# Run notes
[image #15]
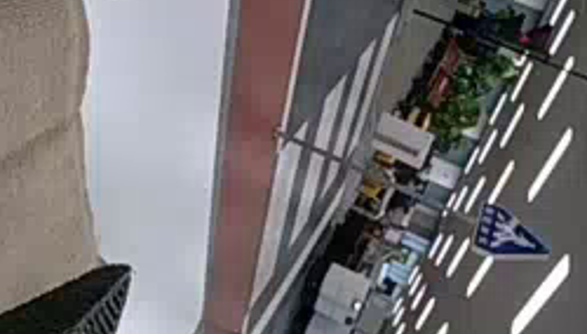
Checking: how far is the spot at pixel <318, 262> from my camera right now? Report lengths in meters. 8.97
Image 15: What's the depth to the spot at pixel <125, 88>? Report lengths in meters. 0.42
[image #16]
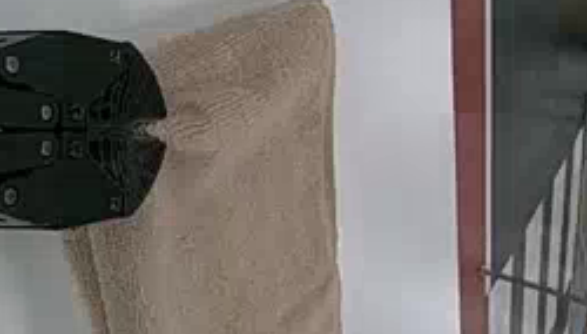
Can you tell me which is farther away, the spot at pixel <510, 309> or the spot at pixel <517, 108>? spot at pixel <510, 309>
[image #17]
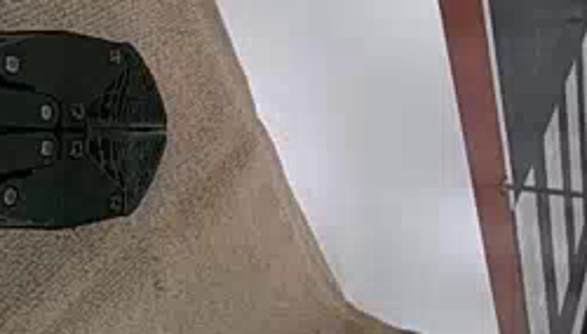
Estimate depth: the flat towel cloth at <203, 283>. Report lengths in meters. 0.23
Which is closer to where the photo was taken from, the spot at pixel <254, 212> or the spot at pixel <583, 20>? spot at pixel <254, 212>
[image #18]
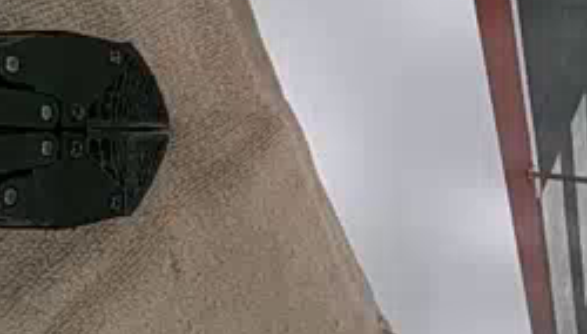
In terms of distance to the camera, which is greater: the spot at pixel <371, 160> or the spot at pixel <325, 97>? spot at pixel <371, 160>
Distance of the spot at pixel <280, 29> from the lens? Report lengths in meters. 0.26
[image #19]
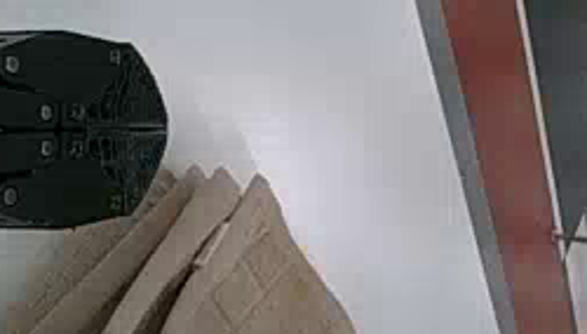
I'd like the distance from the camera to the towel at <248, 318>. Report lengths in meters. 0.32
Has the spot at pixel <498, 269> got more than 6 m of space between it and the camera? No.
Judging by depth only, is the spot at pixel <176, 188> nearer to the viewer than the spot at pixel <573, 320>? Yes.
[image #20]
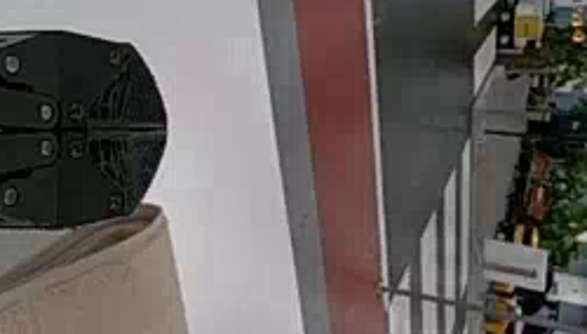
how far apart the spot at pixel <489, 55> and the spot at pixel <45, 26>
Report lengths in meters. 7.76
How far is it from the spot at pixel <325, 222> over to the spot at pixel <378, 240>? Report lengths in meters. 0.95
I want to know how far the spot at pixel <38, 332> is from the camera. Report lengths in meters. 0.29
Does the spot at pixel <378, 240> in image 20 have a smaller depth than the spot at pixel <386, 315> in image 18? No.
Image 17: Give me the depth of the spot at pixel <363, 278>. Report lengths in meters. 0.38
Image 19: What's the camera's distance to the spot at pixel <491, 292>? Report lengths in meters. 2.71
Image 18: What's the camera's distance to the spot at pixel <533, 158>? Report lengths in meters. 3.33
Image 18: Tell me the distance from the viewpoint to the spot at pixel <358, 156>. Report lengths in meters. 0.33
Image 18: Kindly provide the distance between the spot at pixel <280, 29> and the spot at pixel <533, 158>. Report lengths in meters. 3.48
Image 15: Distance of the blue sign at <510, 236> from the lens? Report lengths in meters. 3.23
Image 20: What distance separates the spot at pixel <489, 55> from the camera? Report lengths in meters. 7.26
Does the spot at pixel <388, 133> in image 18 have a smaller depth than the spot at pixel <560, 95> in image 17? Yes.
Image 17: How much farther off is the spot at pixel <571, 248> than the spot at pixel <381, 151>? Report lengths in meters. 4.99
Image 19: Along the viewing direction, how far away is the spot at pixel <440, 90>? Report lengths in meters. 2.23
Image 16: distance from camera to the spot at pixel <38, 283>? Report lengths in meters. 0.23
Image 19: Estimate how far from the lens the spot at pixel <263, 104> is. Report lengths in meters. 0.36
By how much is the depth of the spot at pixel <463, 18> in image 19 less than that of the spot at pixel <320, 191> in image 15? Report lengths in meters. 4.05
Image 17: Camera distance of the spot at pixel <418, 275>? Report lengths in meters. 0.47
